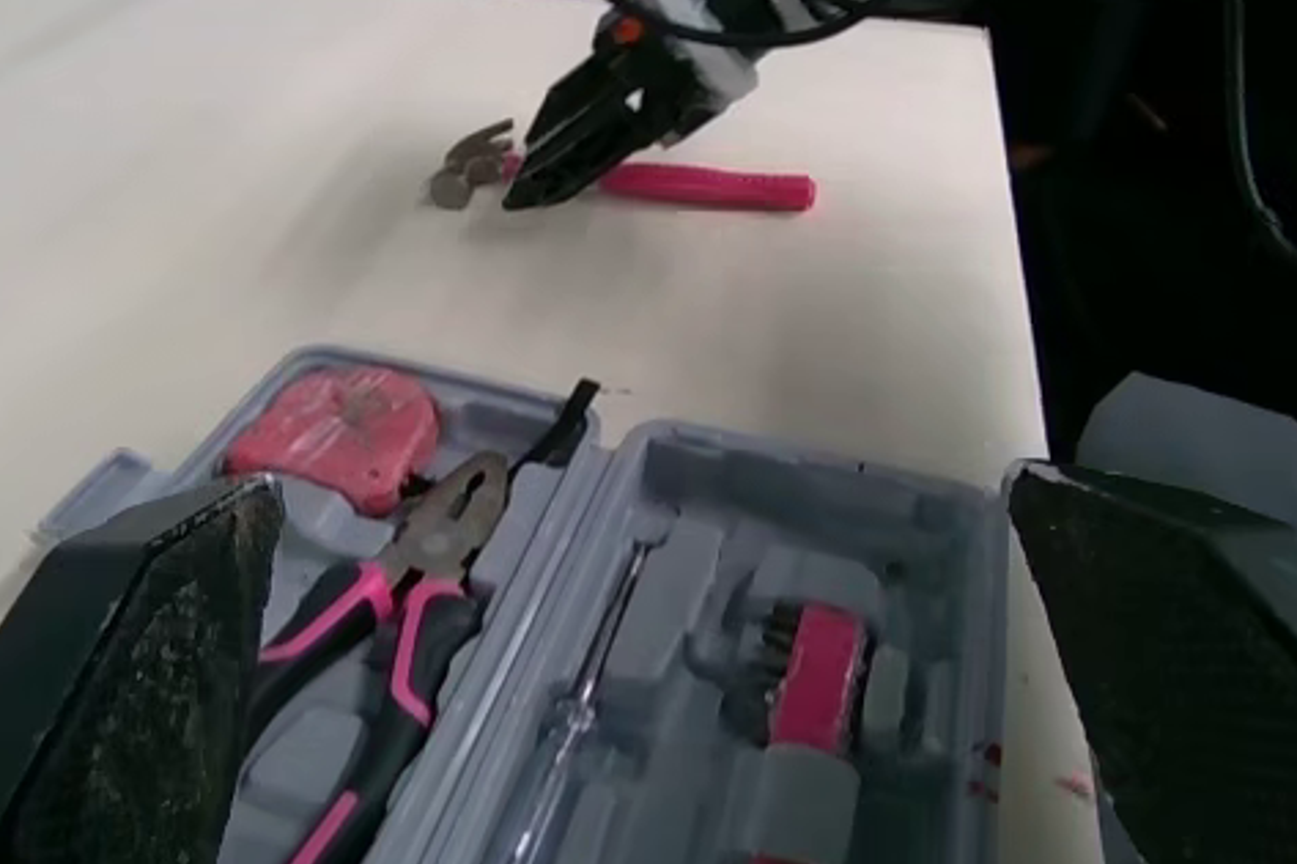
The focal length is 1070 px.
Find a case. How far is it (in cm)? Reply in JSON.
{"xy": [755, 522], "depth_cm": 31.5}
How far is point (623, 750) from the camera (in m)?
0.257
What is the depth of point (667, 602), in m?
0.288
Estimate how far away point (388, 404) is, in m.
0.349
